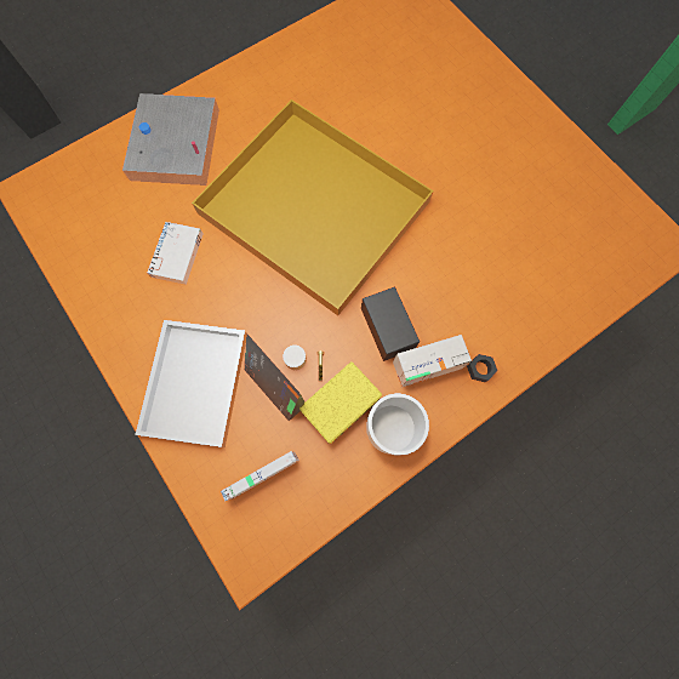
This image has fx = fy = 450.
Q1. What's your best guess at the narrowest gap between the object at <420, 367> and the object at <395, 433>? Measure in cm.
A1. 2

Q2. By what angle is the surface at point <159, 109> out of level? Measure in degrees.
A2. 0

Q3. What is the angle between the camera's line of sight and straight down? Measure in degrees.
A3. 15

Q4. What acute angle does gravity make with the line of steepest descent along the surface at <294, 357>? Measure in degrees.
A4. 90

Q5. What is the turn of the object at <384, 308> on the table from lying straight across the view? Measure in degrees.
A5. 69

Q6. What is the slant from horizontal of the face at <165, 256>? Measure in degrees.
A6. 0

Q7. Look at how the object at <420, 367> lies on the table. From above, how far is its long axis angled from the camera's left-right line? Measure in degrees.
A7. 17

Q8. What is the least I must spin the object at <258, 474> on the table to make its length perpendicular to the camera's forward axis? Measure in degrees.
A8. 29

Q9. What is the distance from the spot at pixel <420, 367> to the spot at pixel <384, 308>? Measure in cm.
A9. 9

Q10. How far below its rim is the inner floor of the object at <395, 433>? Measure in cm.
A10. 7

